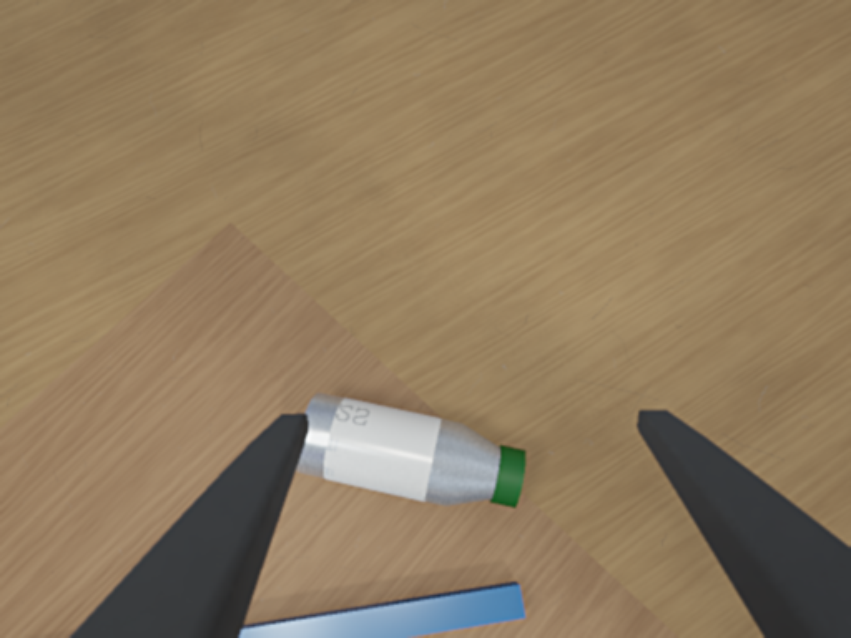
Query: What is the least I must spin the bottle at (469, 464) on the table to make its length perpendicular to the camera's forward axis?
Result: 12°
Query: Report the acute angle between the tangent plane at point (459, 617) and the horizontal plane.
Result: 0°
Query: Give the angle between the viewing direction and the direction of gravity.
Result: 17°
